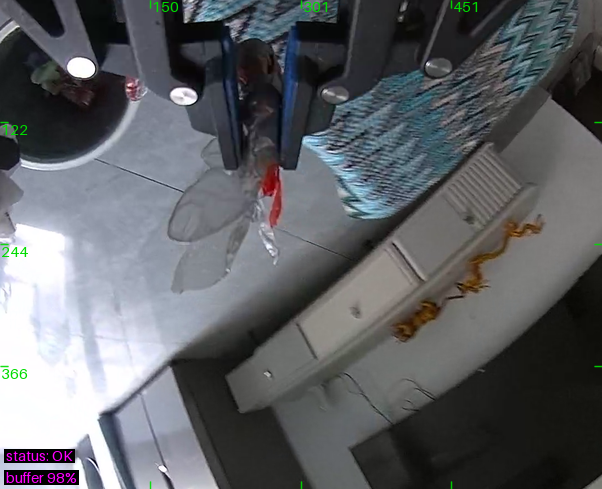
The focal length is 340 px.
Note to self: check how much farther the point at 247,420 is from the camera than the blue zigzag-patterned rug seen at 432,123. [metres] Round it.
Roughly 1.3 meters
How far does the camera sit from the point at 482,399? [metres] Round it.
Roughly 1.3 meters
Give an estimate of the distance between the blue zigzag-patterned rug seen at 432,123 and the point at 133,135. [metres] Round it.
Roughly 0.6 meters
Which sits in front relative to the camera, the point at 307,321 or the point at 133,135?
The point at 133,135
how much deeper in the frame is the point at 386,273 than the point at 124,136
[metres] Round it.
Roughly 0.8 meters
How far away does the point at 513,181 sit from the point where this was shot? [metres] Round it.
Roughly 1.2 meters
